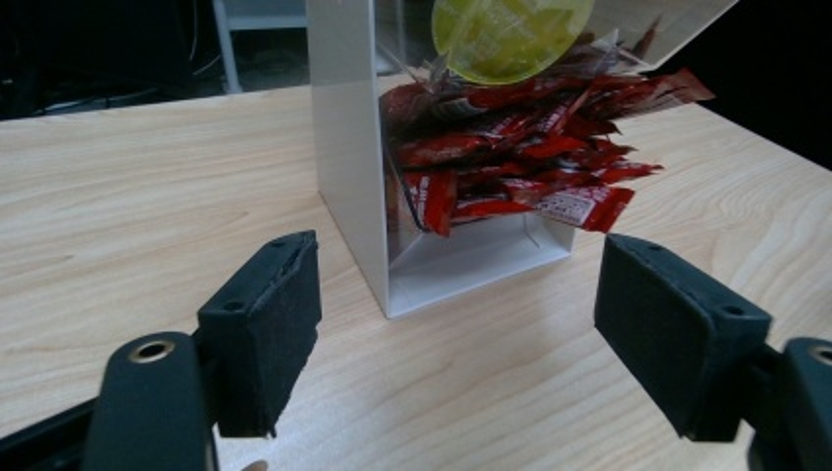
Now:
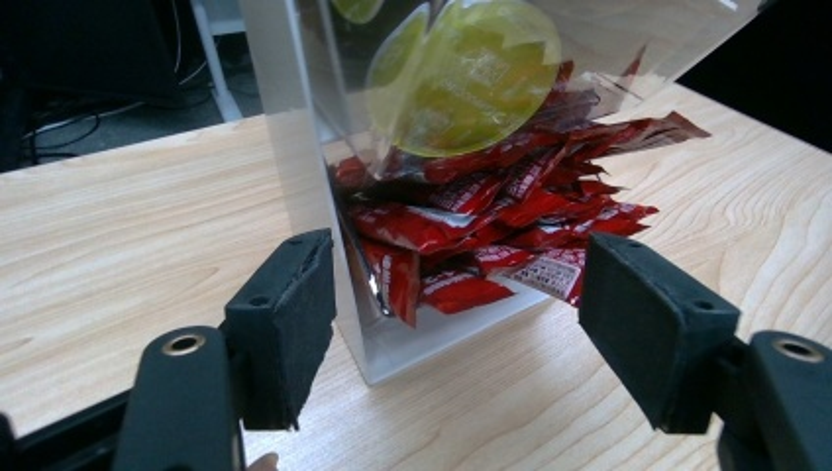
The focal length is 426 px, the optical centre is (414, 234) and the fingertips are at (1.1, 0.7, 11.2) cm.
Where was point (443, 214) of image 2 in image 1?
[482, 132]
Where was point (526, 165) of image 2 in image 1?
[553, 106]
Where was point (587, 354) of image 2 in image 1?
[588, 310]
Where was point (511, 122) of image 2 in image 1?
[546, 57]
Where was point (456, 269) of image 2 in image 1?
[486, 194]
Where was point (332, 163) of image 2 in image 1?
[384, 94]
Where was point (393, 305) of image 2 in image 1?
[427, 221]
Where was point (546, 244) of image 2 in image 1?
[565, 181]
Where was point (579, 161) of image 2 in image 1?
[597, 115]
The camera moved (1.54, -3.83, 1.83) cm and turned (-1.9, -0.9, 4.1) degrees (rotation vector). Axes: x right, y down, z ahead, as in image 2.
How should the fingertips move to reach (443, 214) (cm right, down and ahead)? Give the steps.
In image 1: (482, 132)
Lens distortion: small
Without the rotation = (482, 132) rotated by (1.9, 0.9, -4.1) degrees = (481, 112)
Shift in y = 112 - 214 = -102 px
Pixels from centre = 112 - 234 = -122 px
Depth = (focal length * move down - pixels from centre * move ahead) / shift = (426 * (-3.83) - (-122) * 1.83) / (-102) = (-1631.58 - (-223.26)) / (-102) = -1408.32 / (-102) = 13.8 cm
Right of the camera = (x - centre x) * depth / focal length = (443 - 414) * 13.8 / 426 = 0.9 cm
Down from the camera = (y - centre y) * depth / focal length = (214 - 234) * 13.8 / 426 = -0.6 cm
Offset = (right, down, depth) - fingertips = (0.9, -0.6, 13.8) - (1.1, 0.7, 11.2) = (-0.2, -1.3, 2.6) cm
If I closed now, would that point be between the fingertips? no
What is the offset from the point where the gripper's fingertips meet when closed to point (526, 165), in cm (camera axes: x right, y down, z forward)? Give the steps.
In image 1: (553, 106)
Lens distortion: small
Without the rotation = (553, 106) rotated by (1.9, 0.9, -4.1) degrees = (552, 80)
Shift in y = 80 - 165 = -85 px
Pixels from centre = 80 - 234 = -154 px
Depth = (focal length * move down - pixels from centre * move ahead) / shift = (426 * (-3.83) - (-154) * 1.83) / (-85) = (-1631.58 - (-281.82)) / (-85) = -1349.76 / (-85) = 15.9 cm
Right of the camera = (x - centre x) * depth / focal length = (526 - 414) * 15.9 / 426 = 4.2 cm
Down from the camera = (y - centre y) * depth / focal length = (165 - 234) * 15.9 / 426 = -2.6 cm
Offset = (right, down, depth) - fingertips = (4.2, -2.6, 15.9) - (1.1, 0.7, 11.2) = (3.1, -3.3, 4.7) cm
If I closed now, would that point be between the fingertips? no
